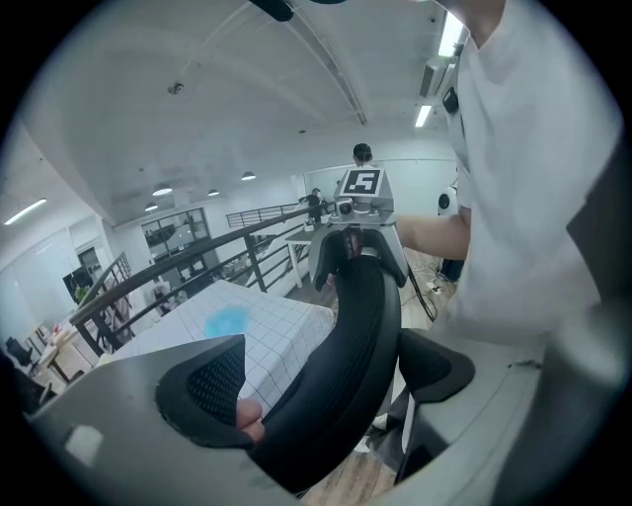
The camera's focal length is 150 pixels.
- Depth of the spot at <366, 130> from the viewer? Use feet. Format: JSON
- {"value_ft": 12.6}
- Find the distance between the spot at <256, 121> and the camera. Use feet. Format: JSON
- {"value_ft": 9.8}
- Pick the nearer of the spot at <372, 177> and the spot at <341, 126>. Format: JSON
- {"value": "spot at <372, 177>"}
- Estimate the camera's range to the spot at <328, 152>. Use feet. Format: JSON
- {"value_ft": 15.2}
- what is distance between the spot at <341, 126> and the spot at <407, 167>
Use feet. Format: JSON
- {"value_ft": 8.3}
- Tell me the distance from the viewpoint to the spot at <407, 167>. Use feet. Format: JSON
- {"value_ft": 12.7}
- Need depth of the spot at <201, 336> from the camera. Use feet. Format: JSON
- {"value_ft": 1.7}
